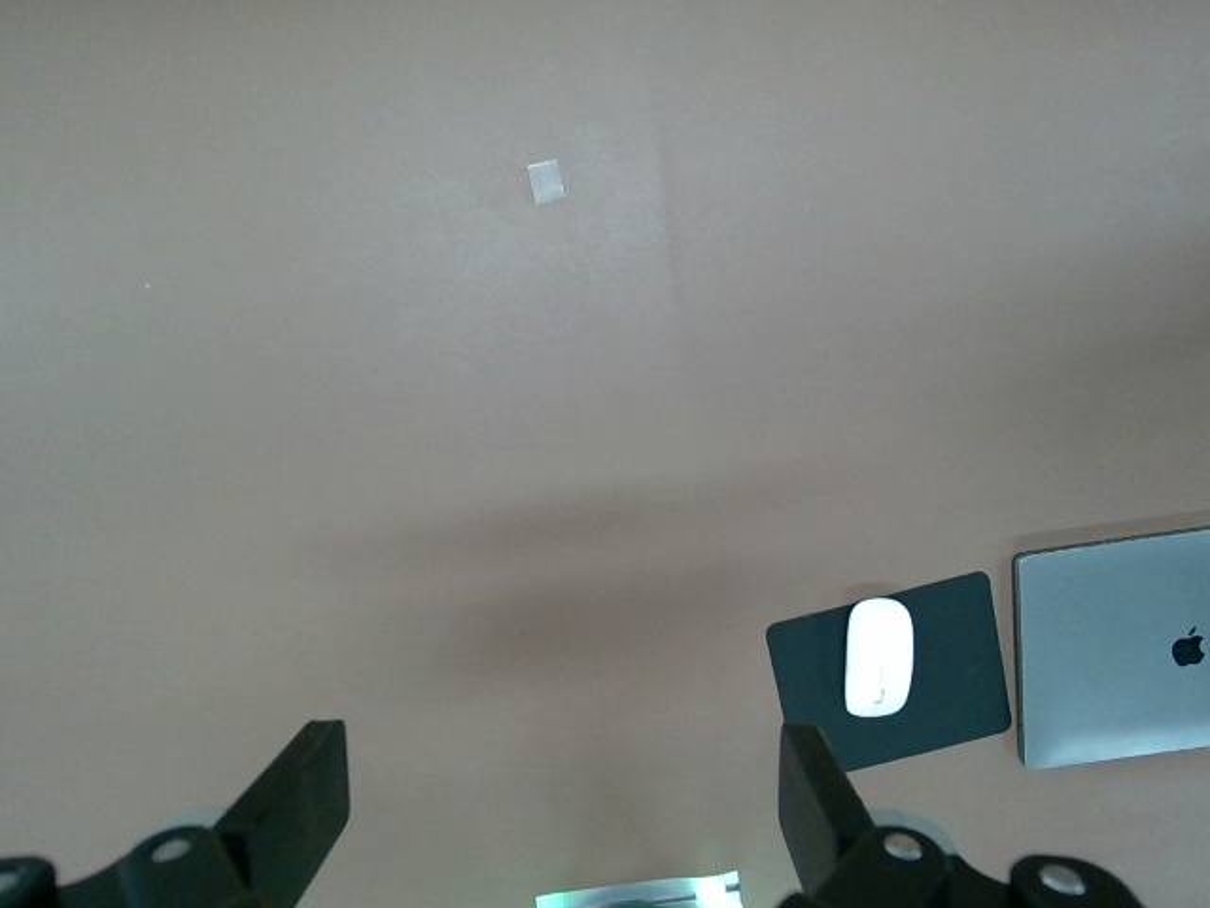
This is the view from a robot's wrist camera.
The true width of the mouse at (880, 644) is 60 millimeters.
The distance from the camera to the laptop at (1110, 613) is 658 millimeters.
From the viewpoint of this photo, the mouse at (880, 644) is 647 millimeters away.
